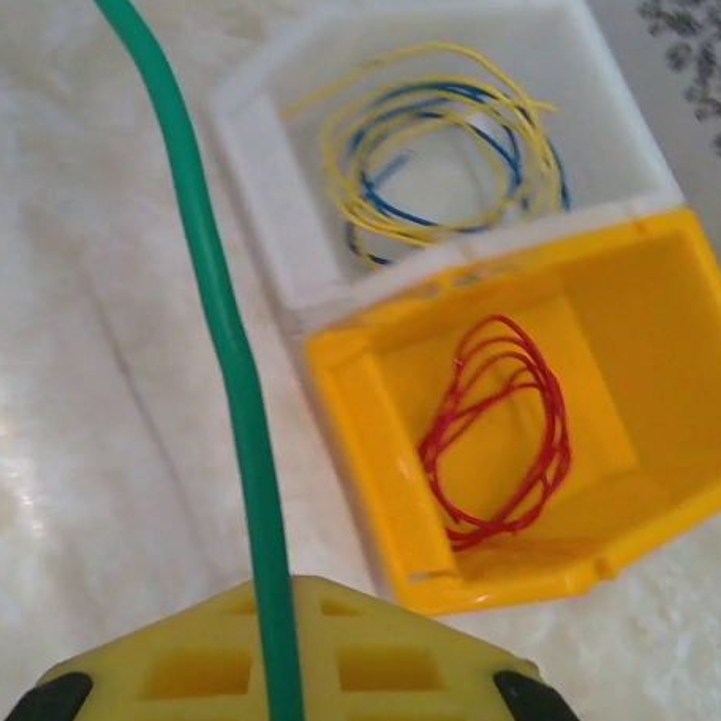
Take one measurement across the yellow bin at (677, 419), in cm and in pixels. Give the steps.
True span ~ 12.0 cm
Edge pixels: (495, 262), (617, 571)
Span in pixels = sqrt((617 - 495)**2 + (571 - 262)**2) = 332 px
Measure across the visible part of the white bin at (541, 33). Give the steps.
True span ~ 18.7 cm
Edge pixels: (237, 197), (615, 66)
Span in pixels = sqrt((615 - 237)**2 + (197 - 66)**2) = 400 px
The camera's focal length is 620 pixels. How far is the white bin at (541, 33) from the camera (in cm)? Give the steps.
Distance from the camera = focal length * true span / span in pixels = 620 * 18.7 / 400 = 29.0 cm
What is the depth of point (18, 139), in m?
0.277
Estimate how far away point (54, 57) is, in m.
0.293
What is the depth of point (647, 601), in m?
0.310
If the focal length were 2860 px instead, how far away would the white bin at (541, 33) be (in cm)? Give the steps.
Distance from the camera = focal length * true span / span in pixels = 2860 * 18.7 / 400 = 133.7 cm
